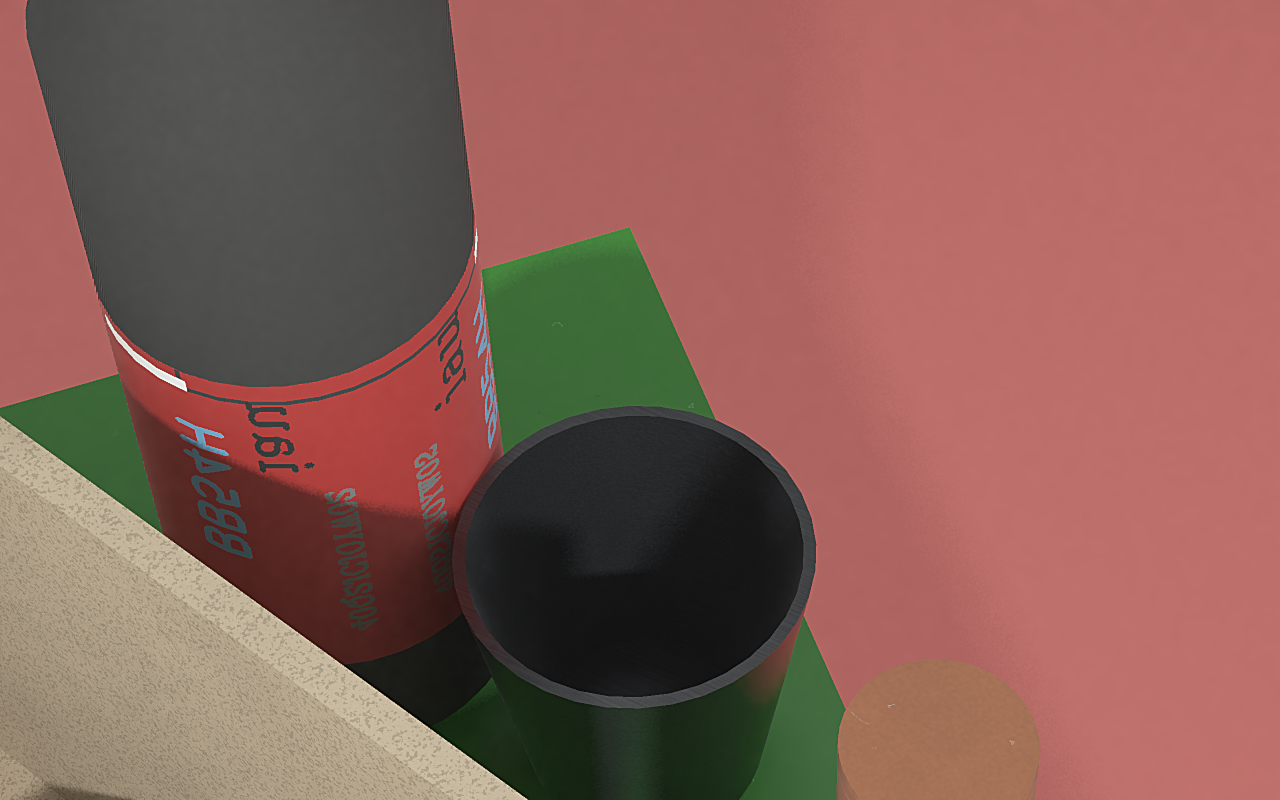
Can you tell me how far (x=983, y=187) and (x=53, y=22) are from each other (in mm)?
1406

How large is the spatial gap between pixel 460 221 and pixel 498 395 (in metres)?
0.189

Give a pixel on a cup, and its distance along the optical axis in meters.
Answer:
(637,600), 0.831 meters

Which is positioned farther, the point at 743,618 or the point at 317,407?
the point at 743,618

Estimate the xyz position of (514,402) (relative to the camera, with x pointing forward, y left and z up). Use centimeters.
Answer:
(89.5, 3.5, -0.1)

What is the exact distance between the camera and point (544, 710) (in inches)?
29.58

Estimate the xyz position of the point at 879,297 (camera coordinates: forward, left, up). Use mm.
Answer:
(1967, -147, 63)

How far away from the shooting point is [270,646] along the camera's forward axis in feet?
2.125

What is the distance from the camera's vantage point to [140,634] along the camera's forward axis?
0.689 metres

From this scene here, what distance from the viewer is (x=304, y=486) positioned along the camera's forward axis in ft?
2.415

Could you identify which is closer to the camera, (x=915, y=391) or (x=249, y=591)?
(x=249, y=591)

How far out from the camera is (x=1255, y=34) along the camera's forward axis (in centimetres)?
208.7

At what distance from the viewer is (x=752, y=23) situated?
210.9cm

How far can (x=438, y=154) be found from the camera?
0.684 metres

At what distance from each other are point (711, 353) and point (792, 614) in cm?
120.0

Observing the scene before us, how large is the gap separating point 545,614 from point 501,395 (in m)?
0.098

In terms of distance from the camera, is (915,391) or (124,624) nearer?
(124,624)

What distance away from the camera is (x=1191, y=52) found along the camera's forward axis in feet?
6.821
